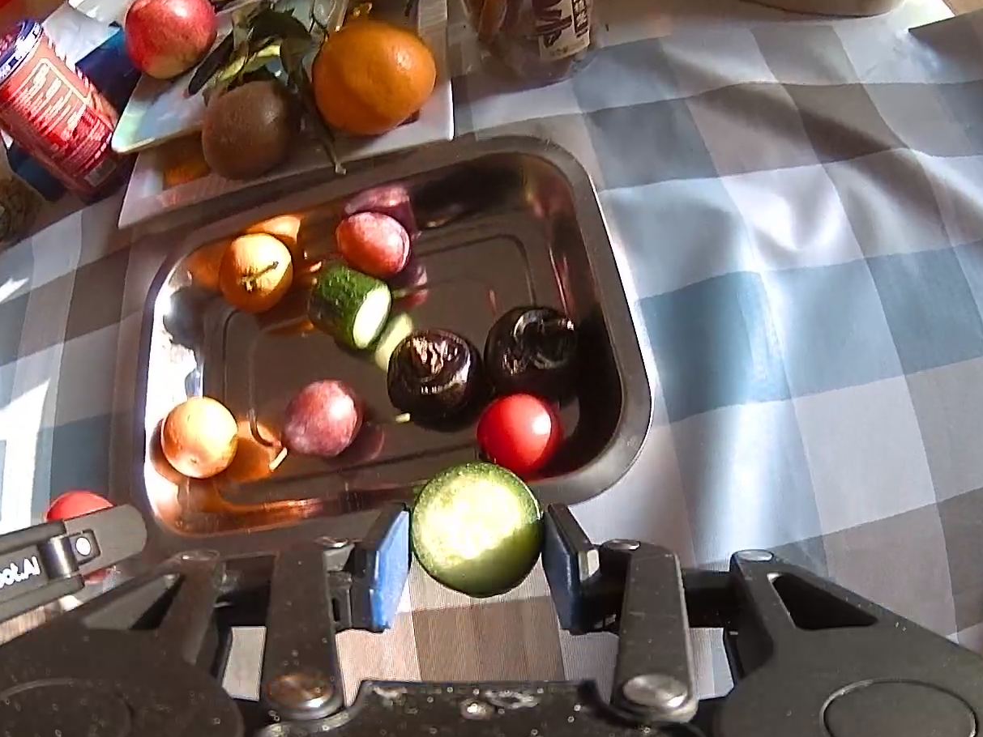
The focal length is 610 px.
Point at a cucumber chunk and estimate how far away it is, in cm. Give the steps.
Pixel: (349, 306)
Edges: (311, 289), (385, 325)
Apparent size = √((385 - 311)² + (325 - 289)²) = 82 px
True size ≈ 4.1 cm
Depth = focal length × true size / apparent size = 610 × 4.1 / 82 = 30.5 cm
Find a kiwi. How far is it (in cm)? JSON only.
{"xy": [248, 128], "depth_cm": 30.1}
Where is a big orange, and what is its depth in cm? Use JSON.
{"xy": [373, 75], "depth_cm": 28.3}
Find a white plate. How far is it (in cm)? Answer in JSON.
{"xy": [434, 118], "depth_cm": 32.5}
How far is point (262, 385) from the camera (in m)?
0.312
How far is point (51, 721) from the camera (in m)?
0.042
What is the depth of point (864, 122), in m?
0.287
